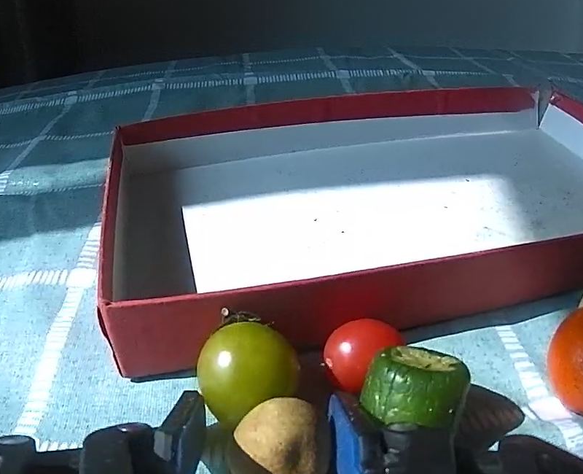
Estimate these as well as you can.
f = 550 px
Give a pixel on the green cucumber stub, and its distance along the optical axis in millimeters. (416, 396), 124 mm
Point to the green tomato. (248, 370)
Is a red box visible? Yes.
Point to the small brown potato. (280, 448)
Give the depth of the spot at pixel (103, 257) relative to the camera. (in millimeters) Roughly 194 mm.
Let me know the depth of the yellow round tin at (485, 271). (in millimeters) Can't see any yellow round tin.
